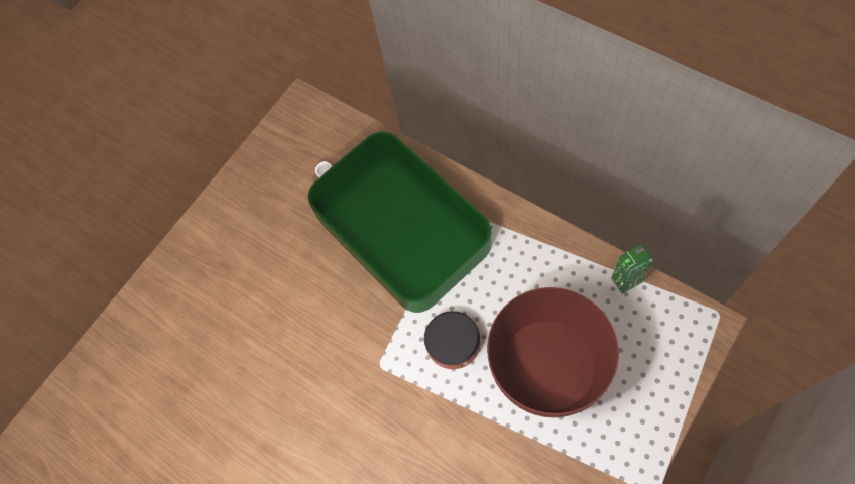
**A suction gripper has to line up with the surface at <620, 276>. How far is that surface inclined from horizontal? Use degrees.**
90

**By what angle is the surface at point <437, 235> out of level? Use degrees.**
0

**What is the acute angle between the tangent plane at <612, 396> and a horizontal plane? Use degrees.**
0

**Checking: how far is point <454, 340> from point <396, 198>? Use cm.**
27.7

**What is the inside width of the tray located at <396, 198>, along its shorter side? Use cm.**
17.8

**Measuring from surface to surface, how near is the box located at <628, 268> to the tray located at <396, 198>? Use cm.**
19.5

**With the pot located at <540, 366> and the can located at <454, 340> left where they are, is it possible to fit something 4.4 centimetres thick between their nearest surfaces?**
no

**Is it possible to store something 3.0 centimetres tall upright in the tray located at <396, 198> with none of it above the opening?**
yes

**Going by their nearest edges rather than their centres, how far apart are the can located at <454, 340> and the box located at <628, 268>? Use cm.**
22.6

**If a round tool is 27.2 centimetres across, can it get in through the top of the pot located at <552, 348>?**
no

